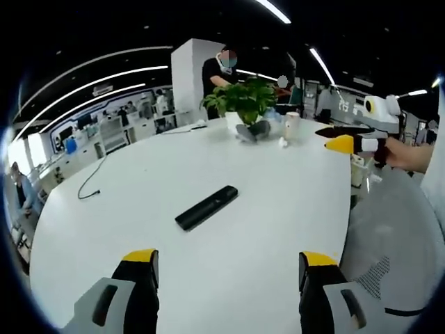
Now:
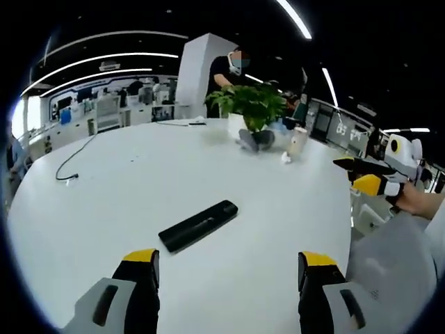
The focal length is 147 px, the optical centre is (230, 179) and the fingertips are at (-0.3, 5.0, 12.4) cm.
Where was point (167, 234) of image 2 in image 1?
[182, 217]
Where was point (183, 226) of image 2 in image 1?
[194, 209]
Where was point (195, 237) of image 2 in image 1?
[204, 216]
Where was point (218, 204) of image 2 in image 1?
[221, 190]
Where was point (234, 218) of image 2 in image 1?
[236, 197]
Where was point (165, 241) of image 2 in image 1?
[180, 222]
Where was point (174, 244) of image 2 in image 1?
[188, 224]
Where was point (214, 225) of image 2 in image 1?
[220, 204]
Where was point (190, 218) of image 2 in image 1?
[198, 204]
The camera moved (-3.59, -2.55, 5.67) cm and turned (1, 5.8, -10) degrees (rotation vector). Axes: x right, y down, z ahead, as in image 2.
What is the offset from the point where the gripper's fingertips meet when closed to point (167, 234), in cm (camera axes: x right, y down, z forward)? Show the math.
In image 1: (182, 217)
Lens distortion: too large to triangulate
Depth ~ 20.0 cm
Right of the camera ~ -9.8 cm
Down from the camera ~ 8.5 cm
From the fingertips = (right, down, depth) - fingertips = (-9.8, 8.5, 20.0) - (-0.3, 5.0, 12.4) = (-9.5, 3.5, 7.6) cm
Between the fingers? no
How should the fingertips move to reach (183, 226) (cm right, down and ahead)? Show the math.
In image 1: (194, 209)
Lens distortion: too large to triangulate
Depth ~ 22.3 cm
Right of the camera ~ -7.7 cm
Down from the camera ~ 7.7 cm
From the fingertips = (right, down, depth) - fingertips = (-7.7, 7.7, 22.3) - (-0.3, 5.0, 12.4) = (-7.4, 2.7, 9.9) cm
Between the fingers? no
